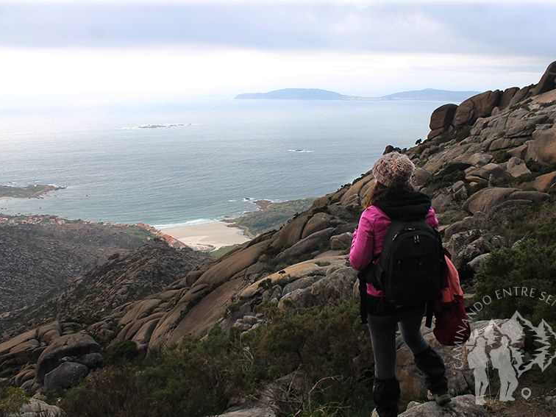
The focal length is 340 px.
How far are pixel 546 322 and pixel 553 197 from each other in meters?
12.7

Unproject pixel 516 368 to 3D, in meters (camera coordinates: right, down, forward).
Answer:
(2.92, 1.95, 4.12)

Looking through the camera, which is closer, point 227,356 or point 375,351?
point 375,351

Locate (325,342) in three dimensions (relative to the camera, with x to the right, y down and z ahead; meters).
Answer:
(0.76, 2.12, 5.41)

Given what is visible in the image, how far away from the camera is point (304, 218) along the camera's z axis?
23617 mm

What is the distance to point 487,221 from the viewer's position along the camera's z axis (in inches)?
489

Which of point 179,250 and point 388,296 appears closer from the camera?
point 388,296

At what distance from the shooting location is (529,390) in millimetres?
3895

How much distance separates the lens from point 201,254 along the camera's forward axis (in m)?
57.5

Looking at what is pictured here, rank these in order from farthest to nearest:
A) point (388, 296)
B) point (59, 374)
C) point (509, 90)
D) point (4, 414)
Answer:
1. point (509, 90)
2. point (59, 374)
3. point (4, 414)
4. point (388, 296)

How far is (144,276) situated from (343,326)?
35246 millimetres

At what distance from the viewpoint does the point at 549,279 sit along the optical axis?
5195 mm

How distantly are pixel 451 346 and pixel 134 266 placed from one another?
40.8m

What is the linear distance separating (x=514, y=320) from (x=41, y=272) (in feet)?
209

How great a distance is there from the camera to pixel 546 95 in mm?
33576

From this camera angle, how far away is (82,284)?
40.8m

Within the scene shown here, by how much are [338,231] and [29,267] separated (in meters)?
54.4

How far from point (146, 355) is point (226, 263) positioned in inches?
357

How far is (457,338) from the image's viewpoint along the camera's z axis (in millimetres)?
3438

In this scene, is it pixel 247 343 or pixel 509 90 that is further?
pixel 509 90

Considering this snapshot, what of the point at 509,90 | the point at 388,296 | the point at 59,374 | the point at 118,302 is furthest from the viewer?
the point at 509,90

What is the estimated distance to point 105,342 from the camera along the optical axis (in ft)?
72.6

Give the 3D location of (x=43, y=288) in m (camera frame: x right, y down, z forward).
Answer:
(-33.69, 11.57, 50.24)
